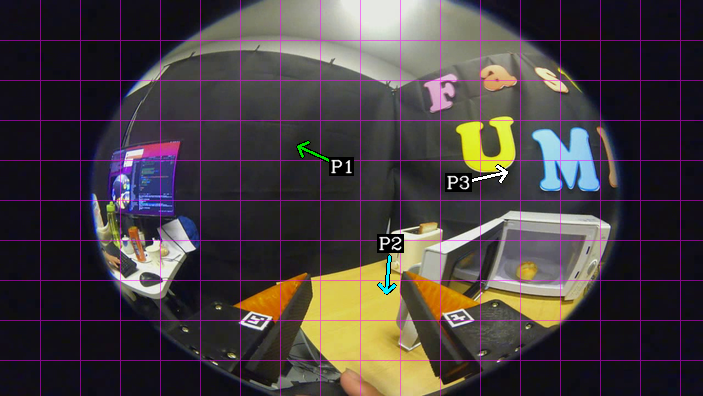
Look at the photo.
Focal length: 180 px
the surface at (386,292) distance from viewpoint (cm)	45.6
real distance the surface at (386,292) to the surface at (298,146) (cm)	79.0
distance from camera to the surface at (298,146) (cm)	79.5
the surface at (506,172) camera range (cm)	57.1
